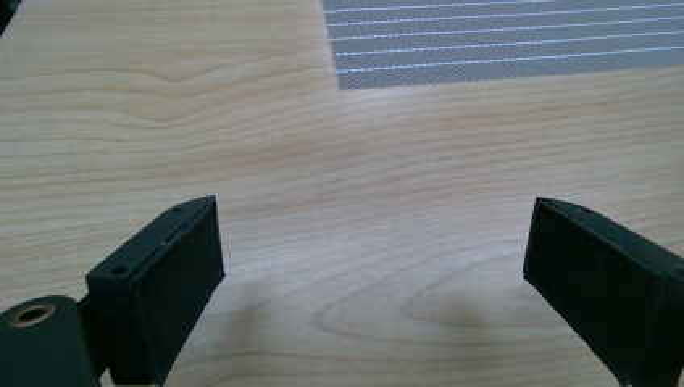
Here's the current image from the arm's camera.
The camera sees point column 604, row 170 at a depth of 0.14 m.
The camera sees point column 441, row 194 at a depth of 0.14 m.
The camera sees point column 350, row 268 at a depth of 0.12 m.
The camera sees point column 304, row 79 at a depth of 0.17 m.
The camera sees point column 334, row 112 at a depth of 0.16 m.
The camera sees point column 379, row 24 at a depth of 0.19 m.
